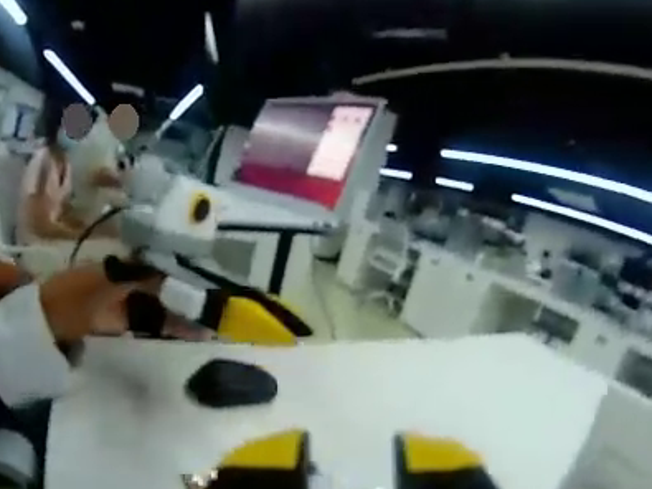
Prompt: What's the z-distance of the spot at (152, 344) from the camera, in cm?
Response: Approx. 40.6cm.

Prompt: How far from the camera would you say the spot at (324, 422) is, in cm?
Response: Approx. 34.8cm.

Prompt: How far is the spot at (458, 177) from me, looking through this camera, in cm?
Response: Approx. 521.3cm.

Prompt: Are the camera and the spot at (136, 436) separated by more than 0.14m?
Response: Yes.

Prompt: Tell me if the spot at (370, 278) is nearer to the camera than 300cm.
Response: No.

